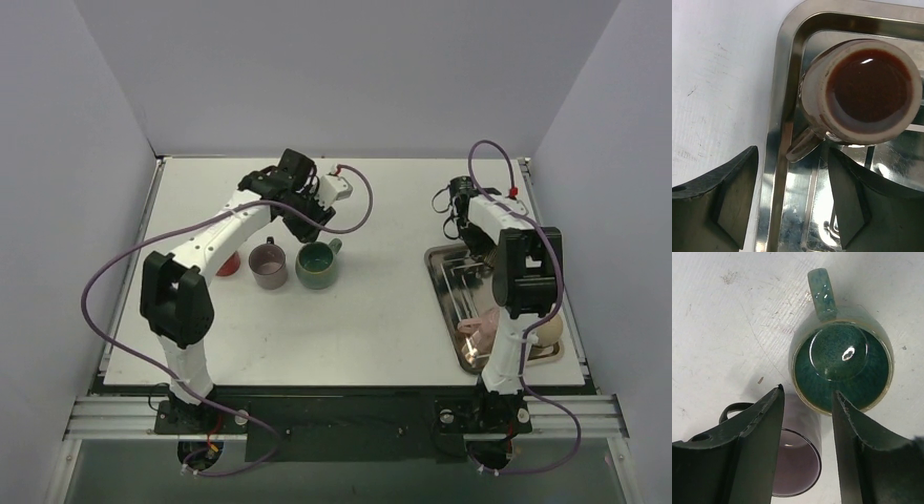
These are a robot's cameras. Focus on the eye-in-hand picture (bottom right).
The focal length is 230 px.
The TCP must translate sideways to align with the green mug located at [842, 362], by 3.8cm to the right.
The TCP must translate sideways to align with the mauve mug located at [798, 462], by 1.6cm to the left.
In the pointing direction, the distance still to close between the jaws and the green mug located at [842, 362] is 10.2cm.
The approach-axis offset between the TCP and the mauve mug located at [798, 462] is 1.1cm.
